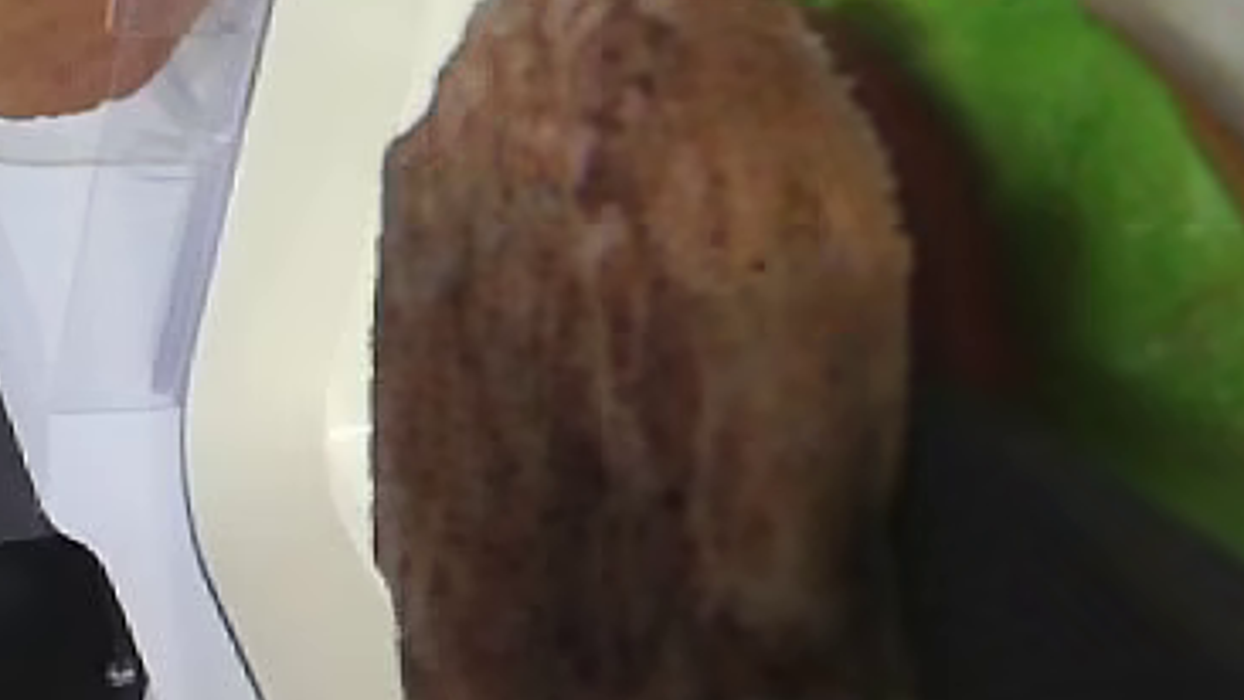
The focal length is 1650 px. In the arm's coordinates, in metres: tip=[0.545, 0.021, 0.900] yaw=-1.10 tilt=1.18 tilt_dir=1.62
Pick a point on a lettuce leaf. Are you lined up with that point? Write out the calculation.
Lettuce leaf: pixel (1174, 341)
Spot straight below the gripper: (561, 443)
Gap right in the picture: about 0.018 m
Gap up in the picture: about 0.007 m
Picture right, in the arm's axes = (cos(yaw), sin(yaw)) = (cos(-1.10), sin(-1.10)) = (0.454, -0.891)
Picture up, in the arm's axes = (-sin(yaw), cos(yaw)) = (0.891, 0.454)
Move = gap right * picture right + gap up * picture up = 0.018 * (0.454, -0.891) + 0.007 * (0.891, 0.454) = (0.014, -0.013) m
New position = tip + move = (0.545, 0.021) + (0.014, -0.013) = (0.559, 0.008) m
Length of the move = sqrt(0.014^2 + (-0.013)^2) = 0.019 m
Lined up (within 0.02 m)? 0.019 < 0.02, so yes
